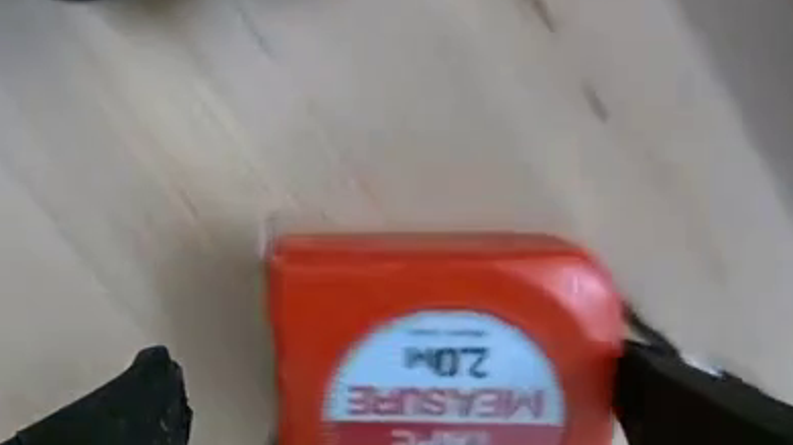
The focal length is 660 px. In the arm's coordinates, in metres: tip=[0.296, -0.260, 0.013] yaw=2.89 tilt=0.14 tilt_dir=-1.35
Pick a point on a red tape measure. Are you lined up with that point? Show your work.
Red tape measure: pixel (444, 397)
Going straight down, the gripper lands at: (417, 377)
Gap right in the picture: about 0.005 m
Gap up in the picture: about -0.004 m
Picture right, in the arm's axes = (cos(yaw), sin(yaw)) = (cos(2.89), sin(2.89)) = (-0.969, 0.249)
Picture up, in the arm's axes = (-sin(yaw), cos(yaw)) = (-0.249, -0.969)
Move = gap right * picture right + gap up * picture up = 0.005 * (-0.969, 0.249) + (-0.004) * (-0.249, -0.969) = (-0.004, 0.005) m
Target = tip + move = (0.296, -0.260) + (-0.004, 0.005) = (0.292, -0.255) m
Length of the move = sqrt((-0.004)^2 + 0.005^2) = 0.006 m
Lined up (within 0.02 m)? 0.006 < 0.02, so yes
